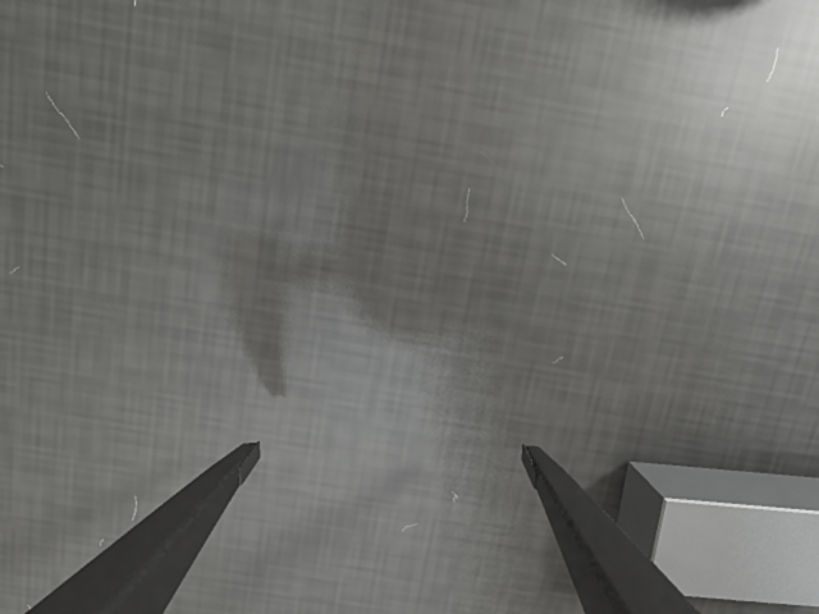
In the left-right direction, the block at (x=726, y=531) is displaced from the claw by 12.9 cm to the right.
In the gripper's forward direction, the gap from the tips to the point at (x=266, y=219) measures 3.2 cm.
To line the gripper up with the point at (x=225, y=526), it should move 7.7 cm to the left and 5.4 cm down.
As shown by the wrist cam, the gripper reaches the block at (x=726, y=531) in aim by moving down.
The point at (x=580, y=191) is positioned to the gripper's right.
Relative to where the gripper currently aims, the point at (x=266, y=219) lies 5.1 cm to the left and 8.3 cm up.
Looking down the gripper's axis, the fingertips are behind the block at (x=726, y=531) by 0.5 cm.
